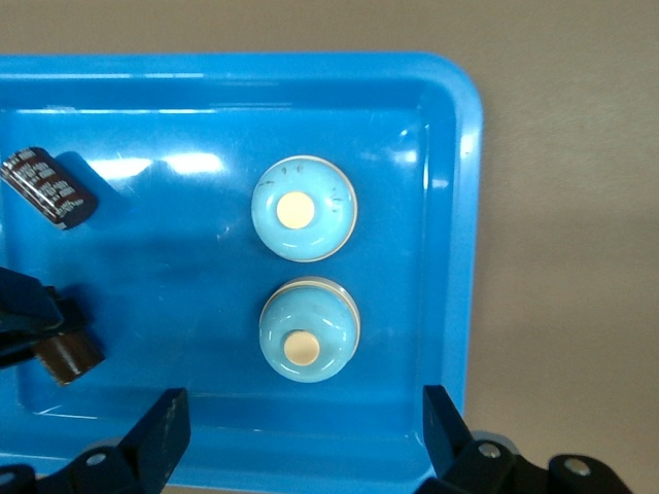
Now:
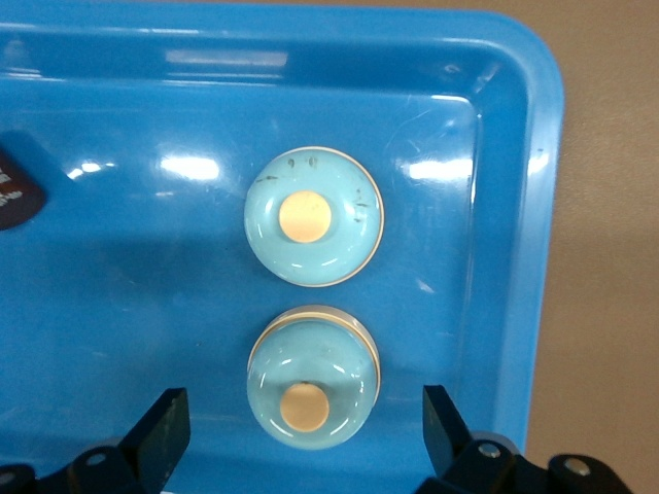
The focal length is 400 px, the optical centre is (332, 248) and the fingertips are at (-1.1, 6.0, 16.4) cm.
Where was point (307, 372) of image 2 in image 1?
[302, 323]
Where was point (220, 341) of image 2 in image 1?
[237, 306]
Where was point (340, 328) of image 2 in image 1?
[326, 292]
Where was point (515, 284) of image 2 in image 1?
[452, 254]
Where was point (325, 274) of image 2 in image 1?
[314, 251]
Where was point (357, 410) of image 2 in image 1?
[341, 353]
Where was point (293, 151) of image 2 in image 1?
[286, 160]
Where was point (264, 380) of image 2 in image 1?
[271, 332]
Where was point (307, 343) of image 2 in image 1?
[302, 303]
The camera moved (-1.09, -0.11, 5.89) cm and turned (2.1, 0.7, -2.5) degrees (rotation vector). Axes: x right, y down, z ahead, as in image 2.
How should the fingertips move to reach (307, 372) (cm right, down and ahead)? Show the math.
Match in image 1: (302, 323)
Lens distortion: small
Corrected for the turn = (302, 323) rotated by (-2.1, -0.7, 2.5) degrees = (293, 337)
Parallax in y = 337 - 372 = -35 px
Pixels from centre = 337 - 248 = 89 px
Depth = (focal length * move down - pixels from centre * move ahead) / parallax = (400 * (-0.11) - 89 * 5.89) / (-35) = (-44 - 524.21) / (-35) = -568.21 / (-35) = 16.2 cm
Right of the camera = (x - centre x) * depth / focal length = (307 - 332) * 16.2 / 400 = -1.0 cm
Down from the camera = (y - centre y) * depth / focal length = (372 - 248) * 16.2 / 400 = 5.0 cm
From the fingertips = (right, down, depth) - fingertips = (-1.0, 5.0, 16.2) - (-1.1, 6.0, 16.4) = (0.1, -1.0, -0.2) cm
Would the fingertips close on that exact spot? yes
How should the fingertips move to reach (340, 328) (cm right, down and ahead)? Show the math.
Match in image 1: (326, 292)
Lens distortion: small
Corrected for the turn = (326, 292) rotated by (-2.1, -0.7, 2.5) degrees = (319, 307)
Parallax in x = 319 - 340 = -21 px
Pixels from centre = 319 - 332 = -13 px
Depth = (focal length * move right - pixels from centre * move ahead) / parallax = (400 * (-1.09) - (-13) * 5.89) / (-21) = (-436 - (-76.57)) / (-21) = -359.43 / (-21) = 17.1 cm
Right of the camera = (x - centre x) * depth / focal length = (340 - 332) * 17.1 / 400 = 0.3 cm
Down from the camera = (y - centre y) * depth / focal length = (328 - 248) * 17.1 / 400 = 3.4 cm
From the fingertips = (right, down, depth) - fingertips = (0.3, 3.4, 17.1) - (-1.1, 6.0, 16.4) = (1.4, -2.6, 0.7) cm
Would the fingertips close on that exact spot? no
